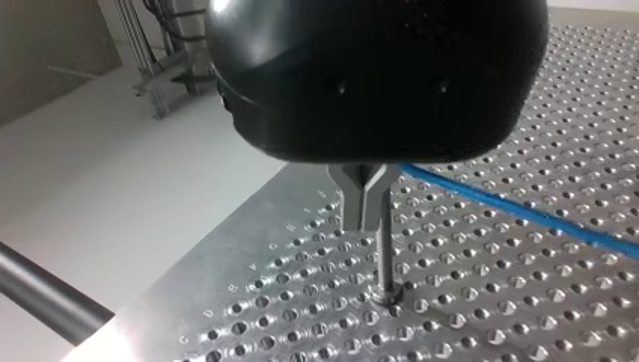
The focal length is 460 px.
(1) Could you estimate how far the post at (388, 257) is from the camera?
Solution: Its depth is about 24.1 cm.
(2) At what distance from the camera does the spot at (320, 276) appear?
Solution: It's 27.7 cm away.
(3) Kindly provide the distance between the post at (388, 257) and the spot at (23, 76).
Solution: Estimated: 240.6 cm.
